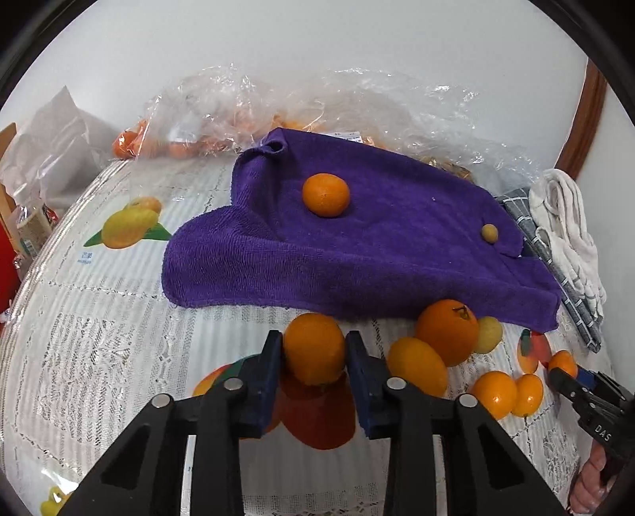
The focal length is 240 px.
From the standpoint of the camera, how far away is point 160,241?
0.156 metres

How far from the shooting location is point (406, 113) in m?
0.292

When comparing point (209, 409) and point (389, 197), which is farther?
point (389, 197)

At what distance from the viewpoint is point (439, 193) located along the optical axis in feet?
0.950

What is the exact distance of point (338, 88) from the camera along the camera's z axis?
27.0 cm

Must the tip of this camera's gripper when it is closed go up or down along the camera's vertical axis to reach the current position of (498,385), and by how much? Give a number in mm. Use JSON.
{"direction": "down", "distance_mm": 31}

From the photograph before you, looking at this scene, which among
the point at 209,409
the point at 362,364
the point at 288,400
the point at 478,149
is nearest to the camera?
the point at 209,409

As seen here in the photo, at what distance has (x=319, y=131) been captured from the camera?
0.268 metres

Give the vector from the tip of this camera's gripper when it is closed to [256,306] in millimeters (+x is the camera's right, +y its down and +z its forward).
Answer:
(-34, -17, 10)

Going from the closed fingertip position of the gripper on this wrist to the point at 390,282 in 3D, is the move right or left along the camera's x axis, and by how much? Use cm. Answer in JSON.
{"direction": "right", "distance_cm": 4.4}

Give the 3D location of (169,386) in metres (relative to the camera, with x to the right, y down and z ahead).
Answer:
(-0.073, 0.056, 0.099)

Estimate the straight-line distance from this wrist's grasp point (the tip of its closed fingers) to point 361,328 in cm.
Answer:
3.3

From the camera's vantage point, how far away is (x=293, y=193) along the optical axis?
21.6 centimetres

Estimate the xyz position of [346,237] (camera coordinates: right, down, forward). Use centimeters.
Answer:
(2.5, -3.0, 18.9)

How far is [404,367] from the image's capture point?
0.109m

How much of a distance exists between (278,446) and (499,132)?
1.833 ft

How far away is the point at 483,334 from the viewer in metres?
0.136

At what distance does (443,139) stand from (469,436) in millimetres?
384

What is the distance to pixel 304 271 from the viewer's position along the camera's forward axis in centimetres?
12.8

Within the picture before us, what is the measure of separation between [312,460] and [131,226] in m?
0.208

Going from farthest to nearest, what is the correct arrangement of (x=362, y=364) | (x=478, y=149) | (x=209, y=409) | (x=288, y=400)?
(x=478, y=149) → (x=288, y=400) → (x=362, y=364) → (x=209, y=409)

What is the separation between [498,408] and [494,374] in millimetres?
23

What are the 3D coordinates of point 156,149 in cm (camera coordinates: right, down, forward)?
(-18.7, -15.0, 21.6)

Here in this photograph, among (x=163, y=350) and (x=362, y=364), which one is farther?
(x=163, y=350)

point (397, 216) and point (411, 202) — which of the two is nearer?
point (397, 216)

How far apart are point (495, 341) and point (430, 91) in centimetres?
34.8

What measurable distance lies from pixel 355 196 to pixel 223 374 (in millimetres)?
200
